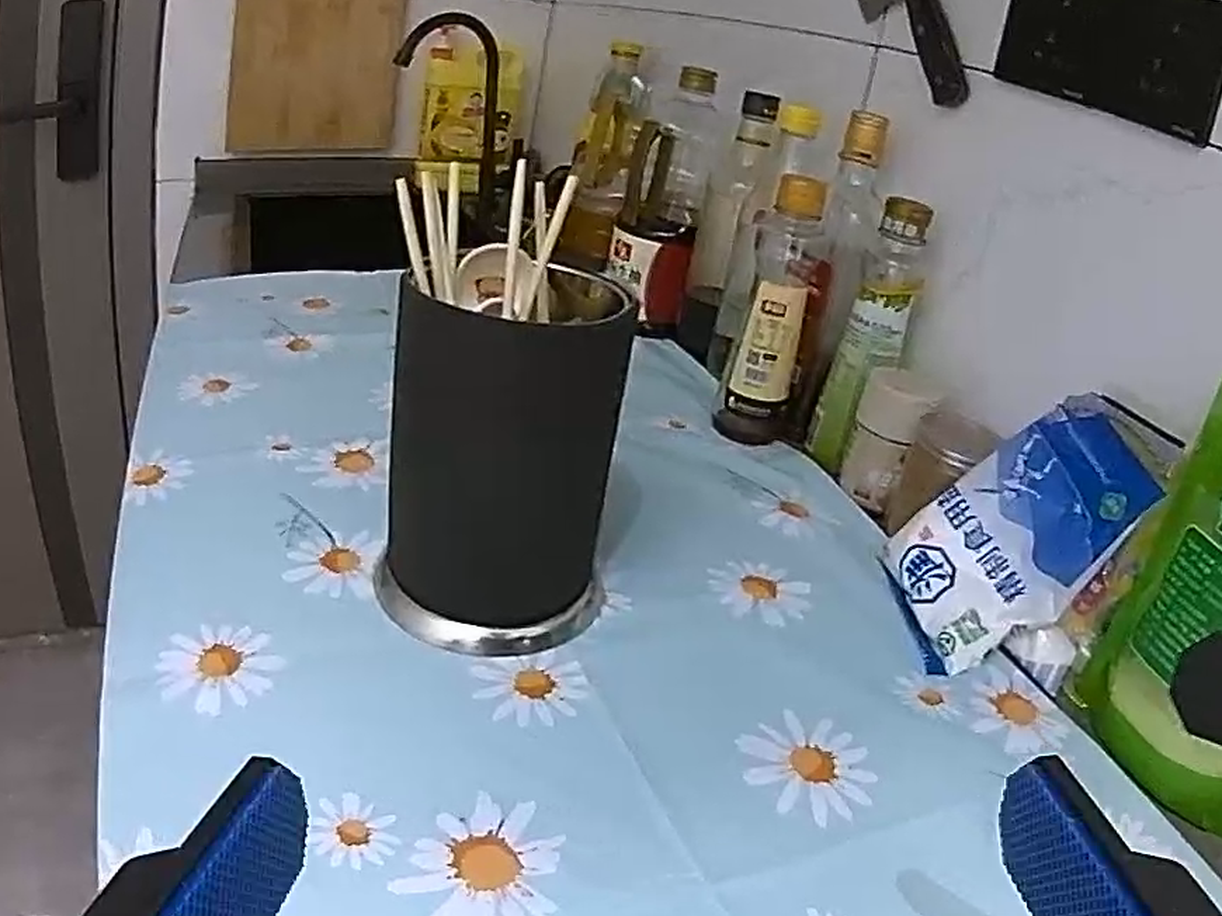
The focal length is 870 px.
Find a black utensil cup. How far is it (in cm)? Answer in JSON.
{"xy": [503, 415], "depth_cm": 35.1}
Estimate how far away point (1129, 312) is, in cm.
45.0
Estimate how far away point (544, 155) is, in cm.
125.4
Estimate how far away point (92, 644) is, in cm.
143.7
